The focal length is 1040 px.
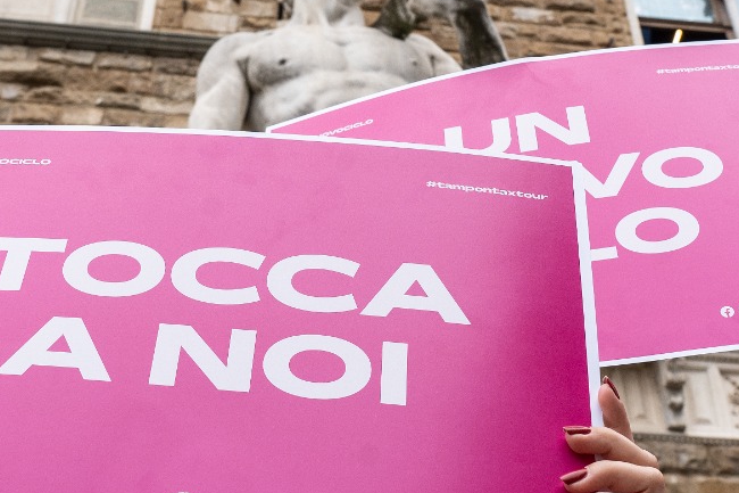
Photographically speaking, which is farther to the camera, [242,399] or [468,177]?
[468,177]

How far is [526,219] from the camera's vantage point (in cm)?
165

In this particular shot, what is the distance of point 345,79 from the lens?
3.02 meters

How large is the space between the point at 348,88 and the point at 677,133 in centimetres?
110

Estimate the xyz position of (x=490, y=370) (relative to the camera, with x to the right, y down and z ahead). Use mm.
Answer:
(169, 171, 1475)

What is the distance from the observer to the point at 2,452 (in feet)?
4.41

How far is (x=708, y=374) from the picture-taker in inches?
195

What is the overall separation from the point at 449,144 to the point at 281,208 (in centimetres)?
76

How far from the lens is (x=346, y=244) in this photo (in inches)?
62.6

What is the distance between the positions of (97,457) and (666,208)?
122 centimetres

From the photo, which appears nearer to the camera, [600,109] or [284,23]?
[600,109]

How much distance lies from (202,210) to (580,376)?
62 centimetres

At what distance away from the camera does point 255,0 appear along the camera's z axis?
6251 millimetres

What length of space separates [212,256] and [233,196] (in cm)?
11

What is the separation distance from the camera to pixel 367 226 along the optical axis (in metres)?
1.61

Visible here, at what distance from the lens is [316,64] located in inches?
122

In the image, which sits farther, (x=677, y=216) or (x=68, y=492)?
(x=677, y=216)

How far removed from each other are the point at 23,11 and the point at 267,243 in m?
5.37

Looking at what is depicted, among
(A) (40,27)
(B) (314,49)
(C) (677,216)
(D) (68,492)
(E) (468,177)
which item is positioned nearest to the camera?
(D) (68,492)

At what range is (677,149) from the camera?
2.16 meters

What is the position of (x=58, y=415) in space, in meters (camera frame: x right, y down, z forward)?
(-0.41, 0.22, 1.38)

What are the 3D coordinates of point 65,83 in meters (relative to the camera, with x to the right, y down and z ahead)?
(-1.69, -0.91, 5.70)

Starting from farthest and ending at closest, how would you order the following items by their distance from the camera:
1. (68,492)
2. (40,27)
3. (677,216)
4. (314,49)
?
(40,27) > (314,49) > (677,216) > (68,492)
